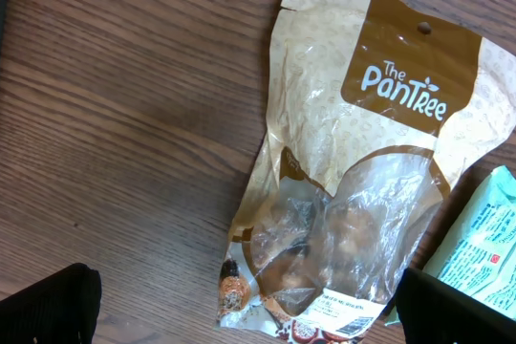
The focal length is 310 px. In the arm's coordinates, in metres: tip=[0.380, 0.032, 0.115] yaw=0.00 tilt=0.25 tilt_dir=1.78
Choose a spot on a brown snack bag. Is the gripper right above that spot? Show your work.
Brown snack bag: pixel (397, 90)
Going straight down, the gripper lands at: (250, 188)
Offset right in the picture ≈ 0.076 m
Offset up in the picture ≈ 0.062 m
Picture right, in the arm's axes = (cos(yaw), sin(yaw)) = (cos(0.00), sin(0.00)) = (1.000, 0.000)
Picture up, in the arm's axes = (-sin(yaw), cos(yaw)) = (0.000, 1.000)
Move = offset right × picture right + offset up × picture up = 0.076 × (1.000, 0.000) + 0.062 × (0.000, 1.000) = (0.076, 0.062) m
New position = tip + move = (0.380, 0.032) + (0.076, 0.062) = (0.456, 0.094) m
Length of the move = √(0.076² + 0.062²) = 0.098 m
Lined up (within 0.02 m)? 0.098 ≥ 0.02, so no
